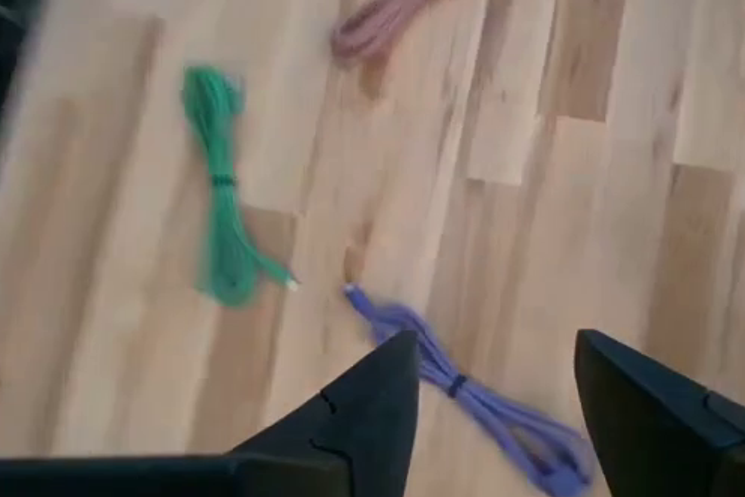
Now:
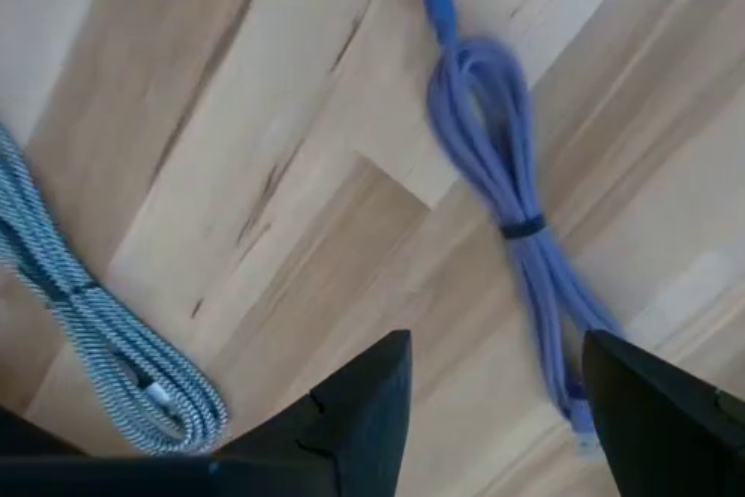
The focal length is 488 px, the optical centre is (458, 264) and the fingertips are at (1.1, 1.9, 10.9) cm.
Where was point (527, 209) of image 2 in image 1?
[450, 375]
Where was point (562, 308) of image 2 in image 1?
[508, 423]
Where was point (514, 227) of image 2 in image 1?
[450, 388]
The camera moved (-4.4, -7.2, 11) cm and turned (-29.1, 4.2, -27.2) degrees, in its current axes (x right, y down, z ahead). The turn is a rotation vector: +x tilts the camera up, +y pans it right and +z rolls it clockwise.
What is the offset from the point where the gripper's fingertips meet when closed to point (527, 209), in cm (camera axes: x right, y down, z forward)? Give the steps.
Match in image 1: (450, 375)
Lens distortion: small
With the camera's turn undone = (450, 375) rotated by (29.1, -4.2, 27.2) degrees = (423, 105)
Disparity in x = 423 - 527 = -104 px
Pixels from centre = 423 - 458 = -35 px
Depth = (focal length * move right - pixels from centre * move ahead) / disparity = (488 * (-4.4) - (-35) * 11) / (-104) = (-2147.2 - (-385)) / (-104) = -1762.2 / (-104) = 16.9 cm
Right of the camera = (x - centre x) * depth / focal length = (527 - 458) * 16.9 / 488 = 2.4 cm
Down from the camera = (y - centre y) * depth / focal length = (209 - 264) * 16.9 / 488 = -1.9 cm
Offset = (right, down, depth) - fingertips = (2.4, -1.9, 16.9) - (1.1, 1.9, 10.9) = (1.3, -3.8, 6.0) cm
Between the fingers? no
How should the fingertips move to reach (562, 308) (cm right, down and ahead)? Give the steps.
Match in image 1: (508, 423)
Lens distortion: small
With the camera's turn undone = (508, 423) rotated by (29.1, -4.2, 27.2) degrees = (454, 174)
Disparity in y = 174 - 308 = -134 px
Pixels from centre = 174 - 264 = -90 px
Depth = (focal length * move down - pixels from centre * move ahead) / disparity = (488 * (-7.2) - (-90) * 11) / (-134) = (-3513.6 - (-990)) / (-134) = -2523.6 / (-134) = 18.8 cm
Right of the camera = (x - centre x) * depth / focal length = (562 - 458) * 18.8 / 488 = 4.0 cm
Down from the camera = (y - centre y) * depth / focal length = (308 - 264) * 18.8 / 488 = 1.7 cm
Offset = (right, down, depth) - fingertips = (4.0, 1.7, 18.8) - (1.1, 1.9, 10.9) = (2.9, -0.2, 7.9) cm
Between the fingers? no
